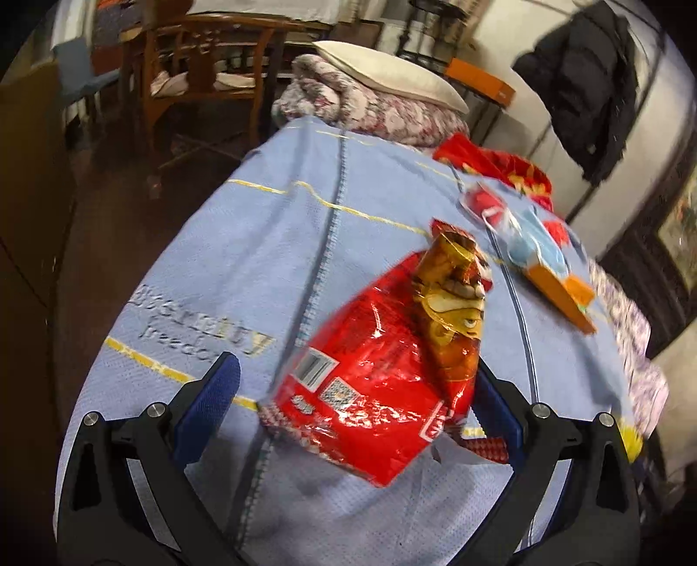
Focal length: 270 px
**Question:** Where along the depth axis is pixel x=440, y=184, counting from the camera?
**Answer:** Approx. 11.5 in

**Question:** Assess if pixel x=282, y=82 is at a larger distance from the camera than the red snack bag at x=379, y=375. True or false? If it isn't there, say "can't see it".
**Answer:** True

